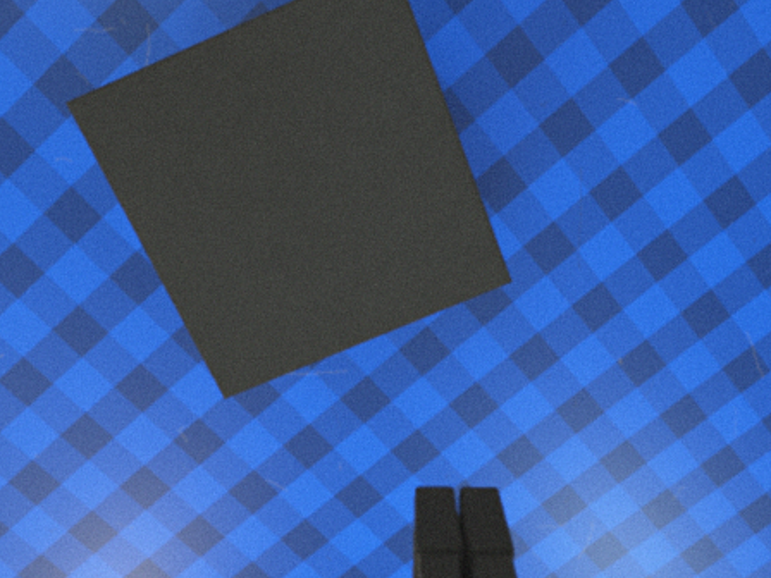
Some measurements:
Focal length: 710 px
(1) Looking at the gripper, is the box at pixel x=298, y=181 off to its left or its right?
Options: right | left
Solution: left
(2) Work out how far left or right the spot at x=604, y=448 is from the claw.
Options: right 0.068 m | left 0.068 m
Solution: right 0.068 m
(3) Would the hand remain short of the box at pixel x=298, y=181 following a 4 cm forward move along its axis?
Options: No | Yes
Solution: Yes
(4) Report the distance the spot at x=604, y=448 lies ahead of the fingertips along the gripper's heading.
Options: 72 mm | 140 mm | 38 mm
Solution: 140 mm
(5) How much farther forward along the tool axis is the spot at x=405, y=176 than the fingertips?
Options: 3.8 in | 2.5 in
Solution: 2.5 in
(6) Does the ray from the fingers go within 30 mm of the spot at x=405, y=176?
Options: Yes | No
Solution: No
